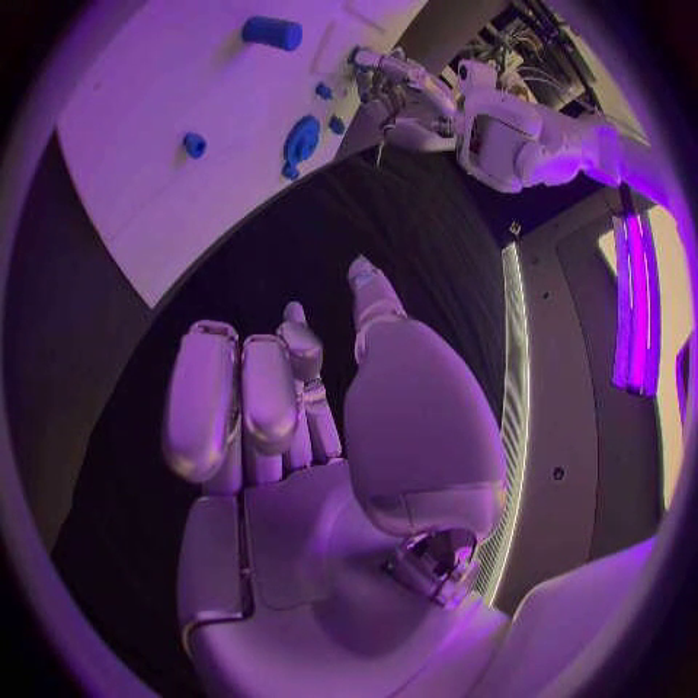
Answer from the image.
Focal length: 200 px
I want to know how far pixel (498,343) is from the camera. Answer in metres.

Pixel (498,343) sits about 1.302 metres away.

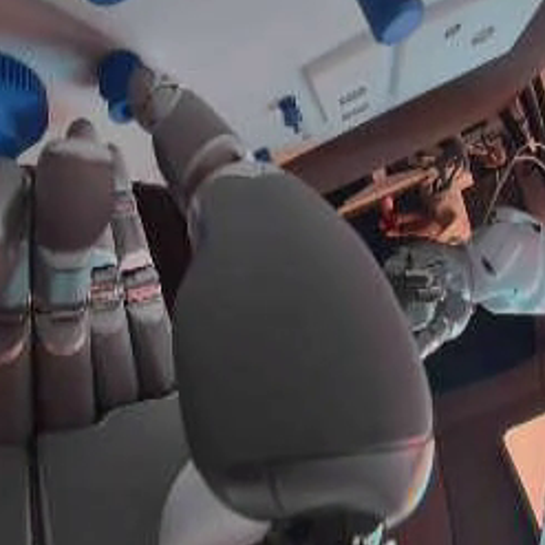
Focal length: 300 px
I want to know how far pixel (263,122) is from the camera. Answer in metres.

Pixel (263,122) sits about 0.223 metres away.

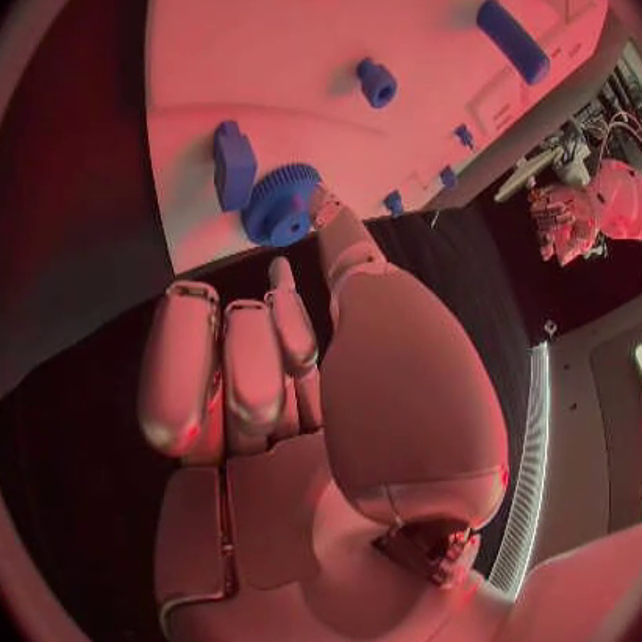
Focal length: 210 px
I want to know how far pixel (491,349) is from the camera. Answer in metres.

Pixel (491,349) sits about 1.070 metres away.

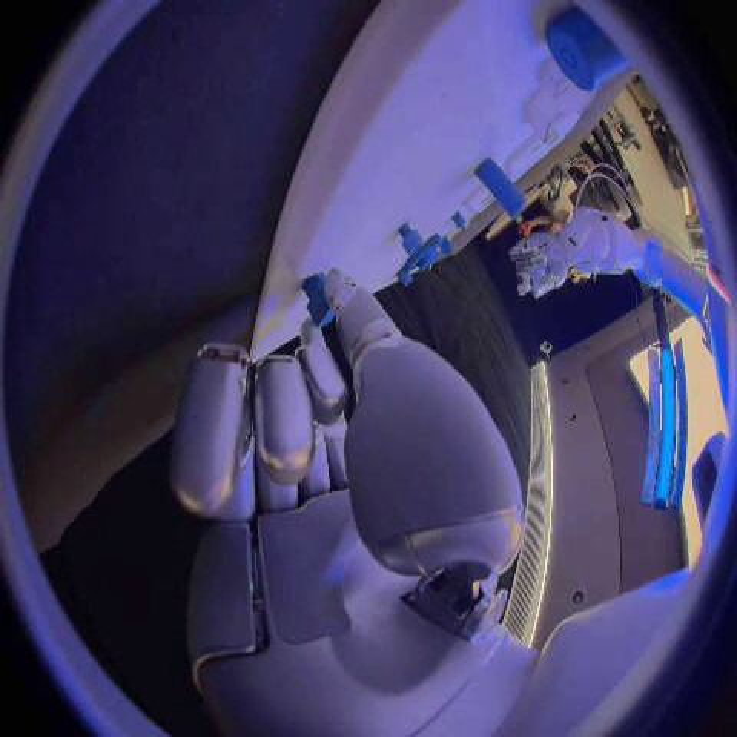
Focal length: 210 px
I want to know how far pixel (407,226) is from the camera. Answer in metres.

Pixel (407,226) sits about 0.120 metres away.

